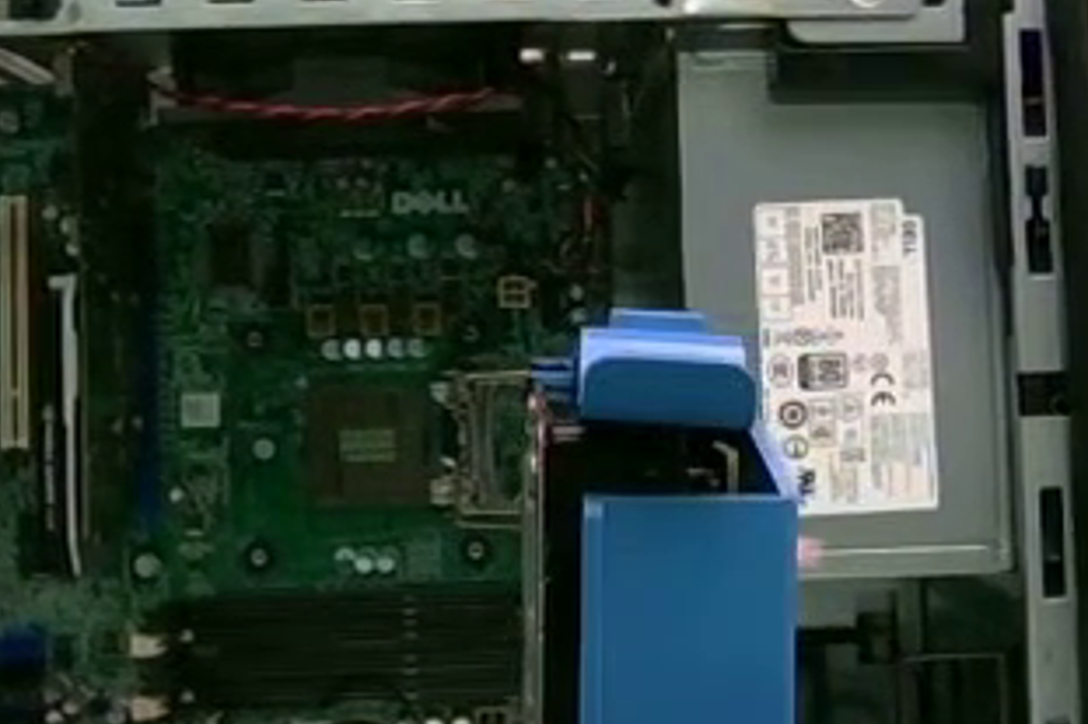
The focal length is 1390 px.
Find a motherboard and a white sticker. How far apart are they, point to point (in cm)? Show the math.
Motherboard: pixel (229, 341), depth ≈ 47.8 cm
White sticker: pixel (844, 306), depth ≈ 34.4 cm
Offset across the image ≈ 18.5 cm
Depth offset = 47.8 - 34.4 = 13.4 cm
Distance = √(offset across the image² + depth offset²) = √(18.5² + 13.4²) = 22.8 cm
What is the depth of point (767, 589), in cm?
12.4
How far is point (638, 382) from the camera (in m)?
0.13
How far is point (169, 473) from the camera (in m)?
0.47
